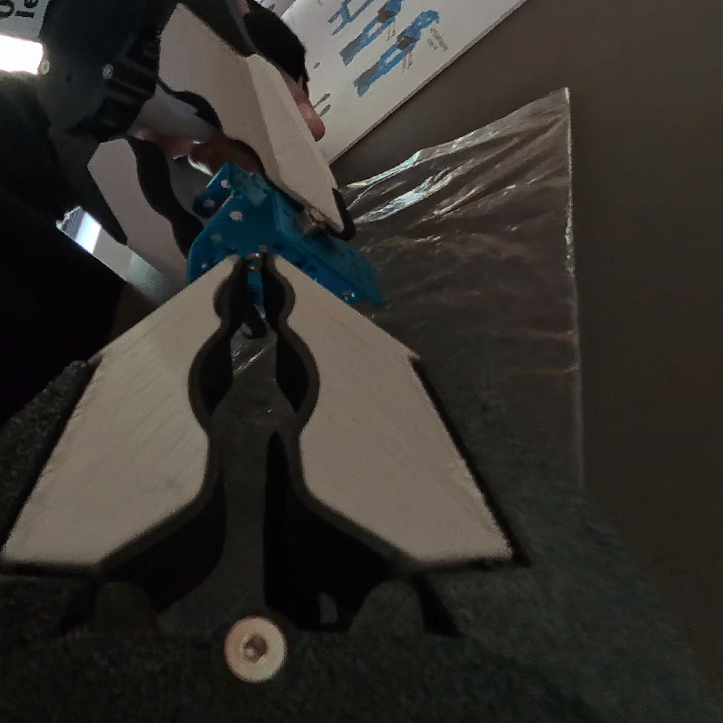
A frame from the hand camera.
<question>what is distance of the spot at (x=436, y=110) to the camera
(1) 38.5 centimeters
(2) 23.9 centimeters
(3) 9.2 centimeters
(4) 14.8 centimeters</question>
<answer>2</answer>
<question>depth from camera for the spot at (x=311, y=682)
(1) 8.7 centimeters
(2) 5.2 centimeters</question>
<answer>2</answer>
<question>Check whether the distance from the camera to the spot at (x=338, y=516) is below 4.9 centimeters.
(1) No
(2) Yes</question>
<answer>1</answer>
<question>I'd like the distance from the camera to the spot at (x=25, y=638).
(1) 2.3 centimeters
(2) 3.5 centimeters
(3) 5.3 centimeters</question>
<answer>3</answer>
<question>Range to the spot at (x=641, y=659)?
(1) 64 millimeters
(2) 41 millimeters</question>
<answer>1</answer>
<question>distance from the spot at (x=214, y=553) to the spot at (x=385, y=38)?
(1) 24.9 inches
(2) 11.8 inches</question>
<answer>2</answer>
